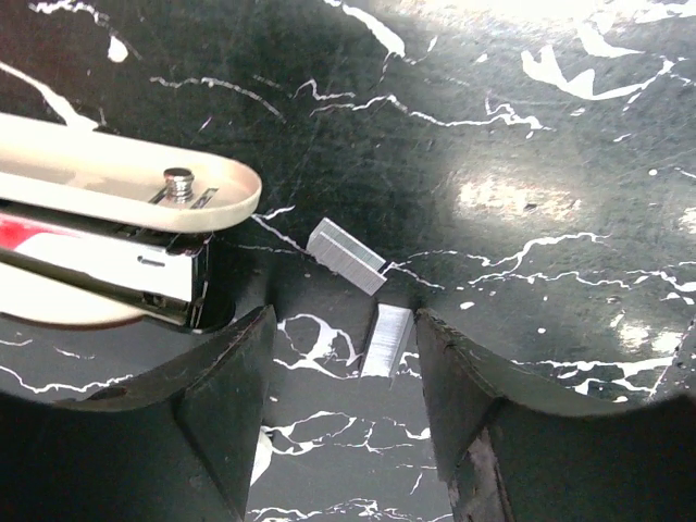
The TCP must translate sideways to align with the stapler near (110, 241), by 6.5 cm left.
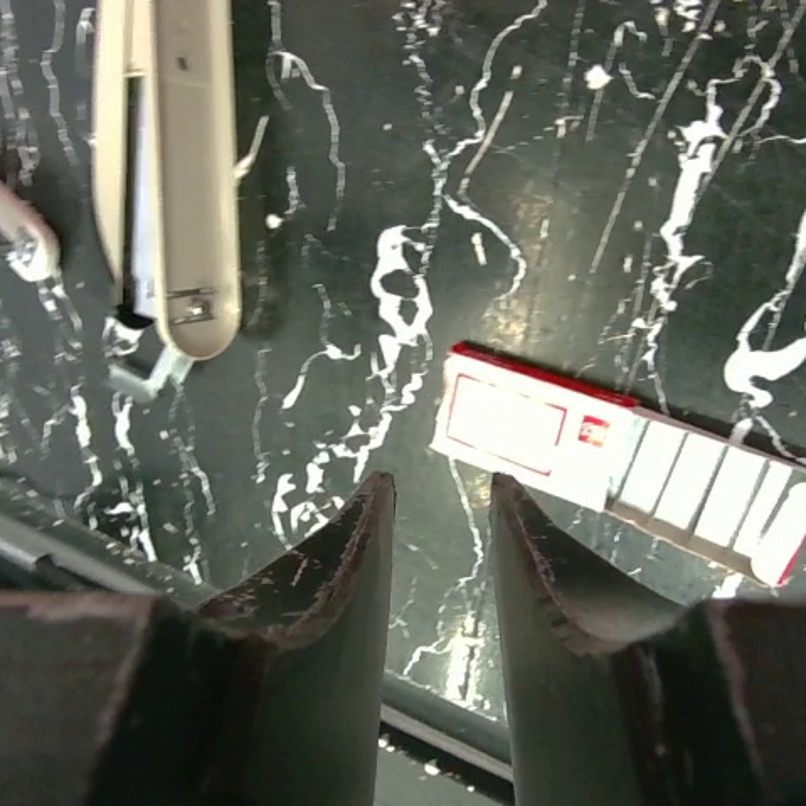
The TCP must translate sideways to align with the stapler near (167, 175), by 10.5 cm left.
